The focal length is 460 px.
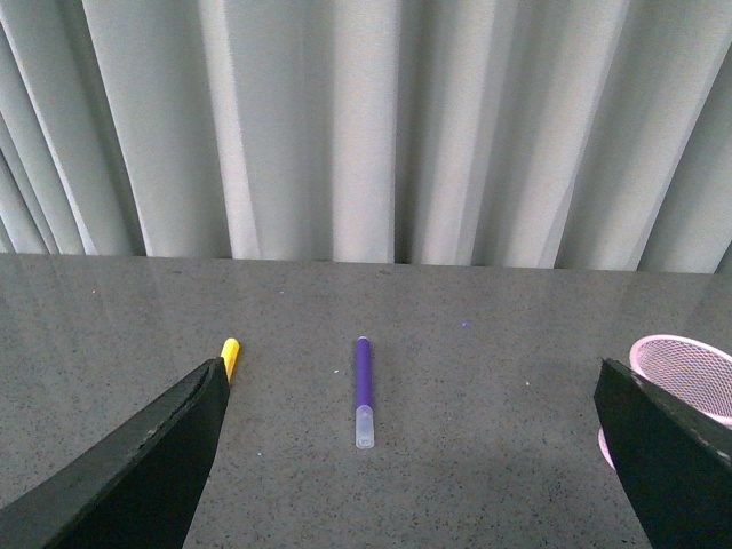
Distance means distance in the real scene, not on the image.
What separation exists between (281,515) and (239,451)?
0.071 meters

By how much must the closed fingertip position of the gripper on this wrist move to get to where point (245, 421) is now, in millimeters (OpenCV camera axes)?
(-117, 105, 308)

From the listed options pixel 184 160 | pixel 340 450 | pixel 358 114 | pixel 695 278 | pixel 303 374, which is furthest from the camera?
pixel 695 278

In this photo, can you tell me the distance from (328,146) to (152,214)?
0.261m

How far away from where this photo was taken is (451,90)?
21.33 inches

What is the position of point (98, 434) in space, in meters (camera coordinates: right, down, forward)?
(-0.231, 0.132, 0.392)

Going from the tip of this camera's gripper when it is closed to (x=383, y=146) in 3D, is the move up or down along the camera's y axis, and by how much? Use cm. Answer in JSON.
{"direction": "up", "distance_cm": 19.0}

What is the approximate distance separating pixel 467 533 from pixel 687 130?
0.546m

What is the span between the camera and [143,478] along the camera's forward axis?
69mm

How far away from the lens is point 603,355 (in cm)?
51.0

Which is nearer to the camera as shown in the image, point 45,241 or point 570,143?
point 570,143

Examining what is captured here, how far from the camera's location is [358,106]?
54.6 centimetres

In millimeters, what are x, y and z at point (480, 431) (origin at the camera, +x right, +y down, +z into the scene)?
(104, 136, 411)

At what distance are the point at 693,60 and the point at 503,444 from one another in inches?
19.26

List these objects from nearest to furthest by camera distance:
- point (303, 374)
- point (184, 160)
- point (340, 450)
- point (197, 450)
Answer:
point (197, 450) < point (340, 450) < point (303, 374) < point (184, 160)

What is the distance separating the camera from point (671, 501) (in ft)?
0.258

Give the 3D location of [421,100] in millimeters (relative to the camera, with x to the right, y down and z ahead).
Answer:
(70, -230, 577)

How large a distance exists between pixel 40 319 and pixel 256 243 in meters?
0.275

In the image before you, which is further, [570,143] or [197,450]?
[570,143]

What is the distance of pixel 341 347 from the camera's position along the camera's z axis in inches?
19.83

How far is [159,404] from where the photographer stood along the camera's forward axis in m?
0.081

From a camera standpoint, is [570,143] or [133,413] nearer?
[133,413]

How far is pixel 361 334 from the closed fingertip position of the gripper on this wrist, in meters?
0.423

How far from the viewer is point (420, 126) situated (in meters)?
0.594

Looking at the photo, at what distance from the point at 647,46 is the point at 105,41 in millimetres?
629

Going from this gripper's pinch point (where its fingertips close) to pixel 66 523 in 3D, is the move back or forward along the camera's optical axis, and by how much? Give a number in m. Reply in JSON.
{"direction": "back", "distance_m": 0.045}

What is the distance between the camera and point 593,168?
632mm
